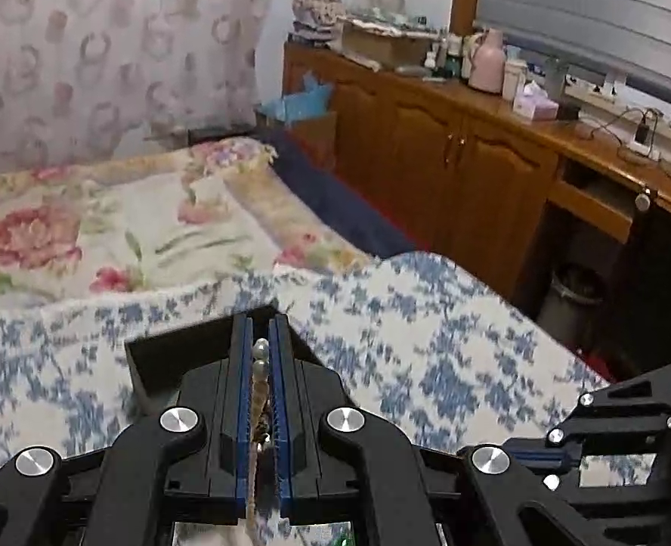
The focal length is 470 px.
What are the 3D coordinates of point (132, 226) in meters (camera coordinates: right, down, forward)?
(-0.493, -0.107, 1.054)

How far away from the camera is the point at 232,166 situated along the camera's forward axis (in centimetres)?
135.2

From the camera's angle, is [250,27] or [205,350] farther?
[250,27]

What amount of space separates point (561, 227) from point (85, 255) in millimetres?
1476

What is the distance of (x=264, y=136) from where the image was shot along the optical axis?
1599mm

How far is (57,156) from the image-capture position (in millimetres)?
1774

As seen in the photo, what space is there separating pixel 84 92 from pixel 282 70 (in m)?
1.025

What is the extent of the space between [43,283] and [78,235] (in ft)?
0.639

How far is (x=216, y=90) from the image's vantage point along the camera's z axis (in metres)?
2.061

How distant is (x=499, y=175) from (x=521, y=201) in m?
0.116

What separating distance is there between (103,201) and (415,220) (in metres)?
1.177

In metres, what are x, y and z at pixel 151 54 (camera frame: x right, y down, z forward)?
(-0.804, -0.970, 1.787)

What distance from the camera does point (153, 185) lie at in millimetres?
1222

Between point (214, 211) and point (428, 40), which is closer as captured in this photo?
point (214, 211)

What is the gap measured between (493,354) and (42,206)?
3.708 ft

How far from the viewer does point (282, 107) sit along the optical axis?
6.345 ft

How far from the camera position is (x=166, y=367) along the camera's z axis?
1.150ft

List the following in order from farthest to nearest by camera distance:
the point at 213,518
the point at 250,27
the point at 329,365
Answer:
the point at 250,27
the point at 329,365
the point at 213,518

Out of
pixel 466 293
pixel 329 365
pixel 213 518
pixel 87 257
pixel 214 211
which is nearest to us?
pixel 213 518

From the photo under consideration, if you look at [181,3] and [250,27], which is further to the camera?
[250,27]

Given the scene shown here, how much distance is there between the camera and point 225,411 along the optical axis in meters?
0.085

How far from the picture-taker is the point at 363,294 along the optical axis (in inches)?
19.99

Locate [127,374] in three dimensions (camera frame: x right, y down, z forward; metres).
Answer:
(-0.175, 0.092, 0.365)
